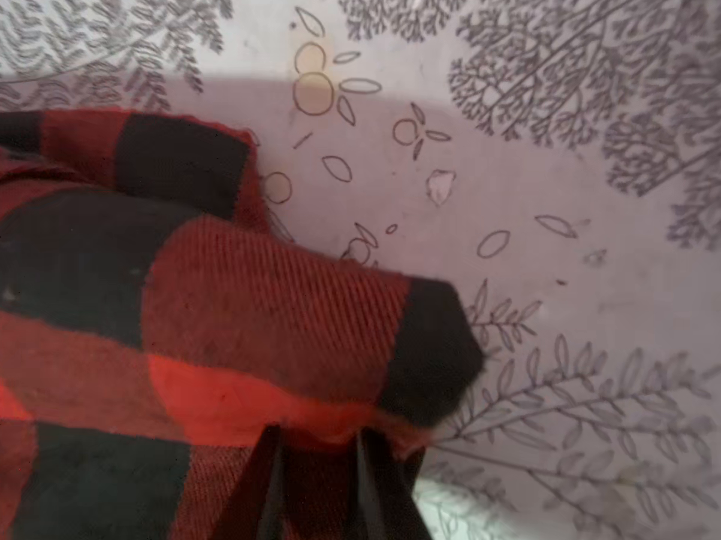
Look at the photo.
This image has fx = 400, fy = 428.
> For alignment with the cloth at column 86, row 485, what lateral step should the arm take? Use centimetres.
5.9 centimetres to the left
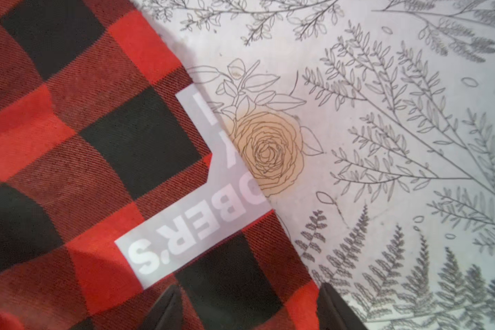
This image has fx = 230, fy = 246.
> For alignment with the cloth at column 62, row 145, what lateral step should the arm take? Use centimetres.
8.9 centimetres to the left
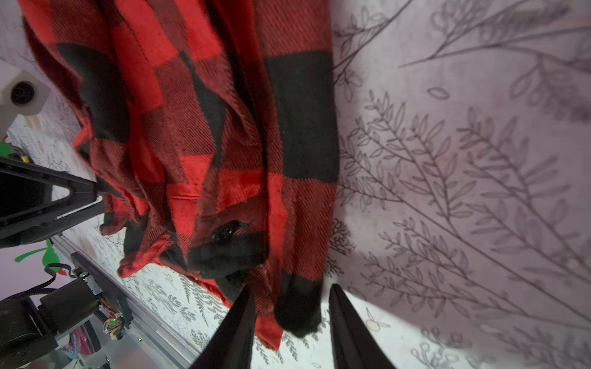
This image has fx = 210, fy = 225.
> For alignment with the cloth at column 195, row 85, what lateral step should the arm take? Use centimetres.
3.6 centimetres to the left
